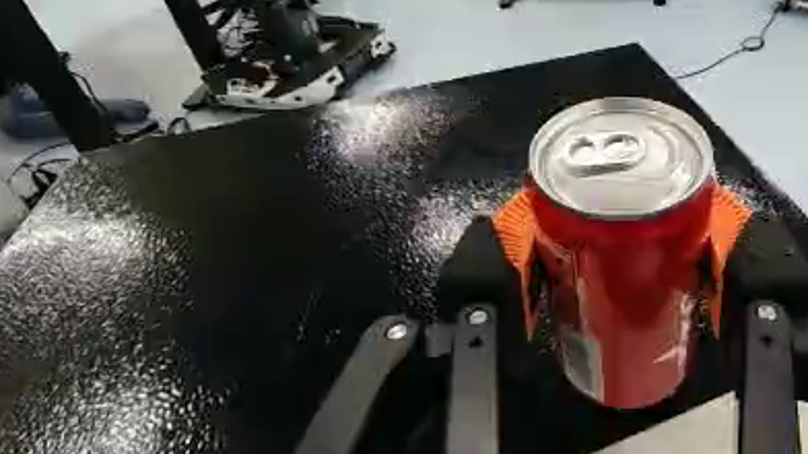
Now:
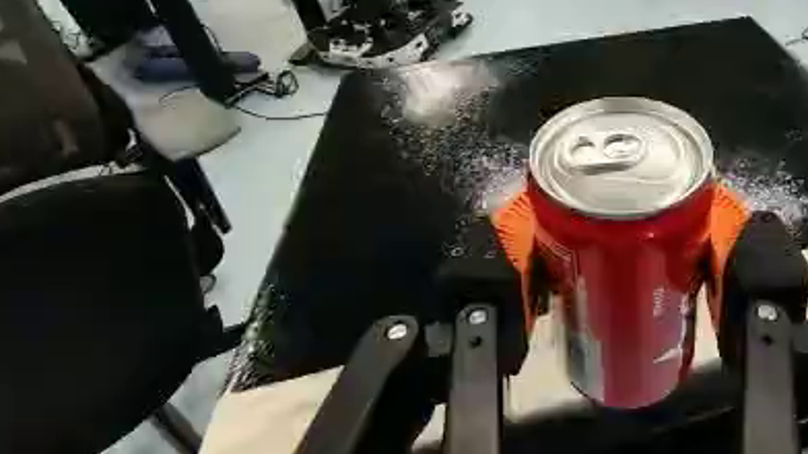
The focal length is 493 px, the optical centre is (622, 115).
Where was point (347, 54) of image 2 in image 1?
[247, 95]
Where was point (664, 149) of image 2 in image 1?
moved
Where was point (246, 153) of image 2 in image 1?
hidden
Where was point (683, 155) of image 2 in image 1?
moved
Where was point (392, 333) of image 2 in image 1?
on the gripper
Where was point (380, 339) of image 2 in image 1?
on the gripper
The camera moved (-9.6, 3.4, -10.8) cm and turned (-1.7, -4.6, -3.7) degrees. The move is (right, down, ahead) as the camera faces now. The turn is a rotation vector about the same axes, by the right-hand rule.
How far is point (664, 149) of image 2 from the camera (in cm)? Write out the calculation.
Same point in image 1: it moved, so can't triangulate
Estimated depth: about 15.0 cm
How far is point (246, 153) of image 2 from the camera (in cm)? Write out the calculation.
Same point in image 1: hidden, so can't triangulate
Estimated depth: about 165.6 cm
